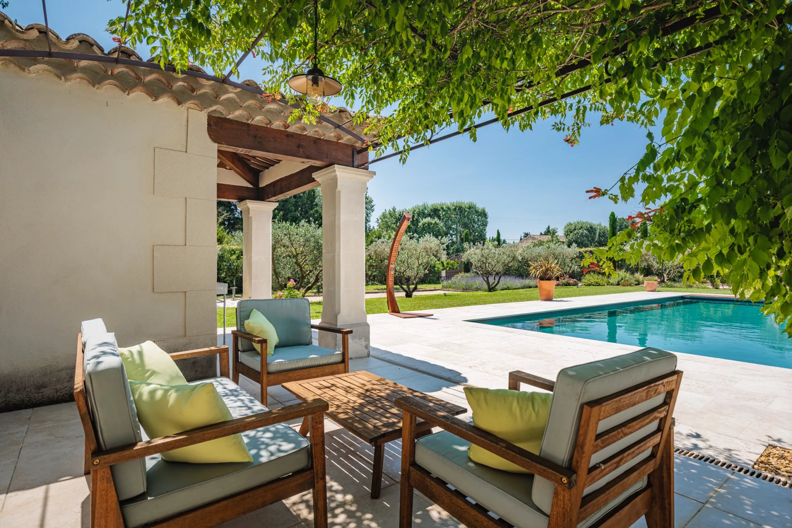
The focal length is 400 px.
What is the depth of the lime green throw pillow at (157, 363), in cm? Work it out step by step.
Opposite edges: (118, 349), (187, 382)
Real span ≈ 38.0 cm
Span in the image = √((187 - 118)² + (382 - 349)²) = 76 px
Depth = focal length × real span / span in the image = 400 × 38.0 / 76 = 200.0 cm
